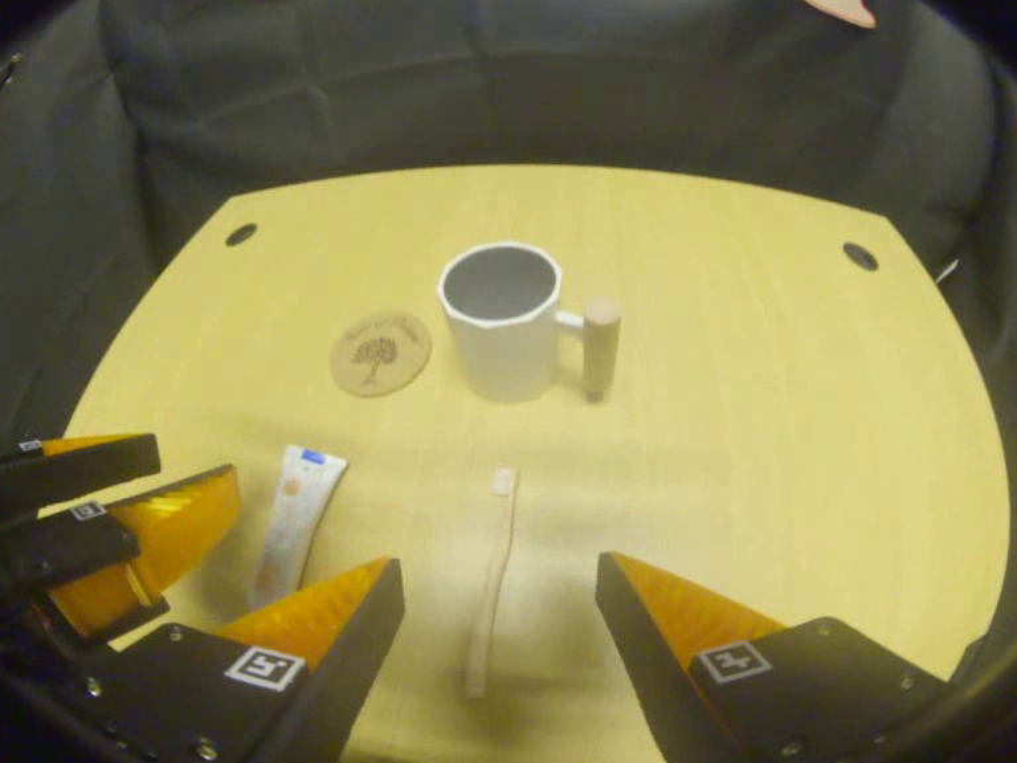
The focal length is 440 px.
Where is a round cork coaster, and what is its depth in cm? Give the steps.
Position in the image: (380, 351)
Edge pixels: (331, 371), (431, 338)
Span in pixels = sqrt((431 - 331)^2 + (371 - 338)^2) = 105 px
True span: about 8.5 cm
Distance = focal length * true span / span in pixels = 440 * 8.5 / 105 = 35.6 cm
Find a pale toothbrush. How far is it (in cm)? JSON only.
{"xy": [497, 567], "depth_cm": 24.3}
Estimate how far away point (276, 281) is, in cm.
41.7
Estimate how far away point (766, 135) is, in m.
0.433
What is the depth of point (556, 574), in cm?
24.0
